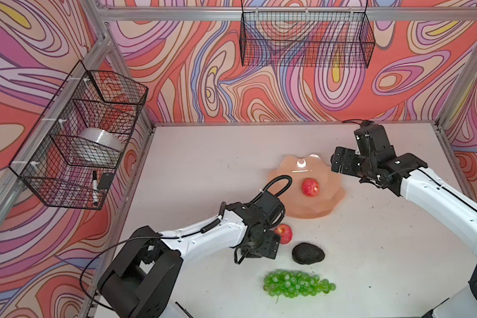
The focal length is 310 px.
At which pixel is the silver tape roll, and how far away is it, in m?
(109, 139), 0.750 m
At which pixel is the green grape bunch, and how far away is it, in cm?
(281, 283), 79.6 cm
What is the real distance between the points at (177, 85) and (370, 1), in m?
0.722
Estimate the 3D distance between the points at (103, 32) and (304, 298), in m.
0.971
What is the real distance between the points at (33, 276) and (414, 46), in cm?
124.3
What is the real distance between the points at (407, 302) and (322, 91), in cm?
75.0
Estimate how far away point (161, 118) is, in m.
1.252
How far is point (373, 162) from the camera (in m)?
0.674
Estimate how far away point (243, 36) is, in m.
0.952
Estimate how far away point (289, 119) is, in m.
1.272
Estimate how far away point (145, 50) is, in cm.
101.2
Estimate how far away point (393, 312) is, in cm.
81.6
